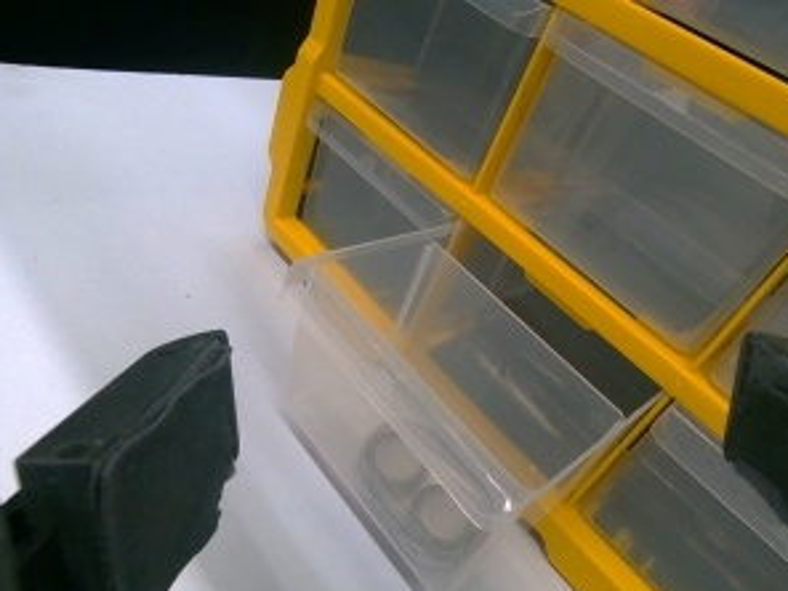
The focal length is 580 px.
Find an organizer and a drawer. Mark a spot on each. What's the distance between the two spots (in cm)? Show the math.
Organizer: at (682, 517), depth ≈ 23.4 cm
Drawer: at (669, 193), depth ≈ 21.1 cm
Offset in the image plane ≈ 12.8 cm
Depth offset = 23.4 - 21.1 = 2.3 cm
Straight-line distance = sqrt(offset in the image plane^2 + depth offset^2) = sqrt(12.8^2 + 2.3^2) = 13.0 cm
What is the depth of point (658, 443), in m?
0.222
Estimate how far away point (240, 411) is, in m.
0.277
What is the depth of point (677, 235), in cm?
21.3
